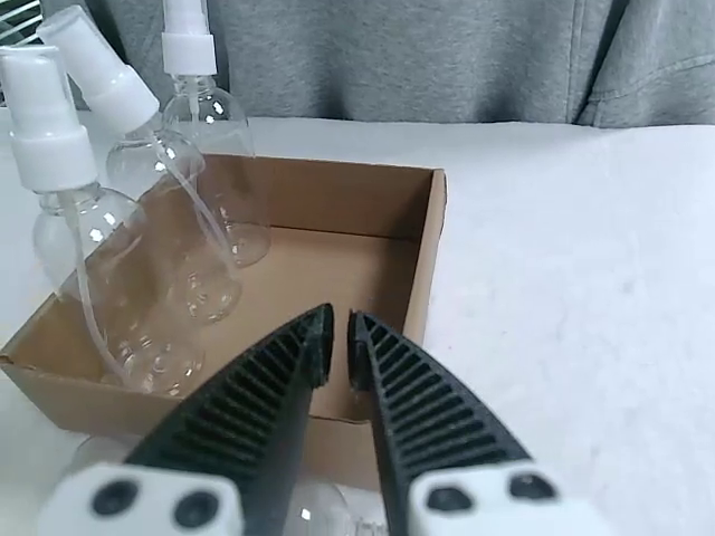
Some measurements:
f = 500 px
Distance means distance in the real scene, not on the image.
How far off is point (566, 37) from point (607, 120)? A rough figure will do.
9 cm.
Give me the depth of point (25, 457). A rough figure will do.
23 cm.
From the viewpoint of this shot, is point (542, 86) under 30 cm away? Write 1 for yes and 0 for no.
0
